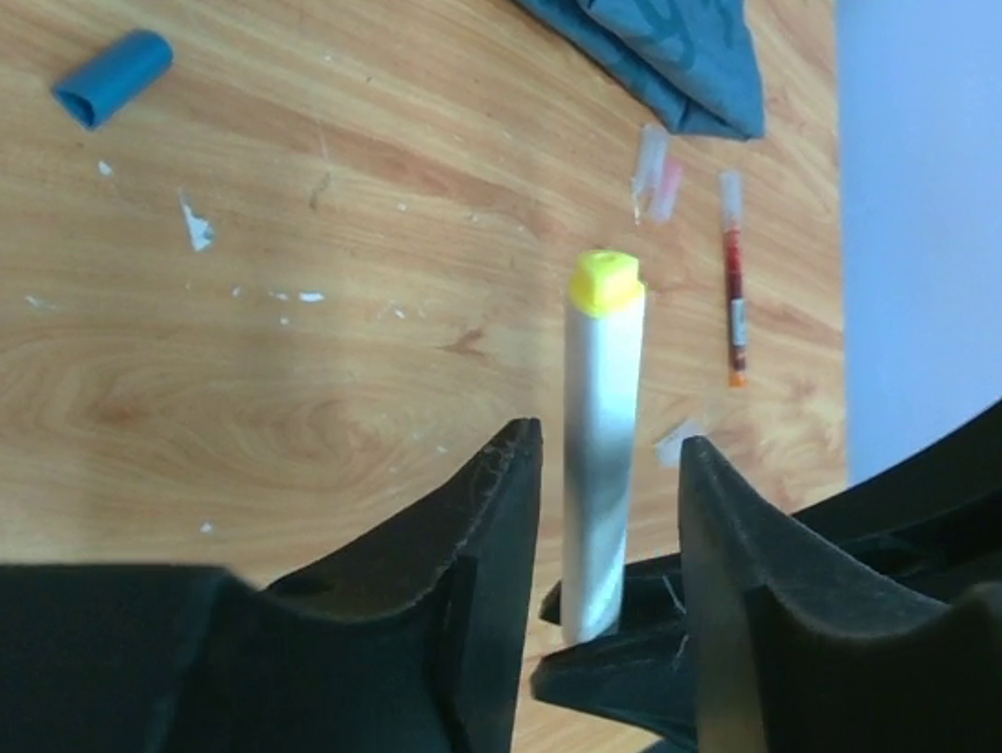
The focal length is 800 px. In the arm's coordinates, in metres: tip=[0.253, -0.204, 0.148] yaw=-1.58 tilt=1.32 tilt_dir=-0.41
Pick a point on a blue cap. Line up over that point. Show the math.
Blue cap: pixel (134, 61)
Spot straight below the gripper: (201, 468)
Offset right in the image ≈ -0.042 m
Offset up in the image ≈ 0.103 m
Image right, in the arm's axes = (cos(yaw), sin(yaw)) = (cos(-1.58), sin(-1.58)) = (-0.009, -1.000)
Image up, in the arm's axes = (-sin(yaw), cos(yaw)) = (1.000, -0.009)
Move = offset right · image right + offset up · image up = -0.042 · (-0.009, -1.000) + 0.103 · (1.000, -0.009) = (0.103, 0.041) m
New position = tip + move = (0.253, -0.204) + (0.103, 0.041) = (0.356, -0.163) m
Distance to move = √(0.103² + 0.041²) = 0.111 m
Lined up to begin with (within 0.02 m)? 0.111 ≥ 0.02, so no
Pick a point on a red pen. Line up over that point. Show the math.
Red pen: pixel (729, 177)
Spot straight below the gripper: (201, 468)
Offset right in the image ≈ 0.336 m
Offset up in the image ≈ 0.223 m
Image right, in the arm's axes = (cos(yaw), sin(yaw)) = (cos(-1.58), sin(-1.58)) = (-0.009, -1.000)
Image up, in the arm's axes = (-sin(yaw), cos(yaw)) = (1.000, -0.009)
Move = offset right · image right + offset up · image up = 0.336 · (-0.009, -1.000) + 0.223 · (1.000, -0.009) = (0.220, -0.338) m
New position = tip + move = (0.253, -0.204) + (0.220, -0.338) = (0.473, -0.542) m
Distance to move = √(0.220² + (-0.338)²) = 0.403 m
Lined up to begin with (within 0.02 m)? 0.403 ≥ 0.02, so no
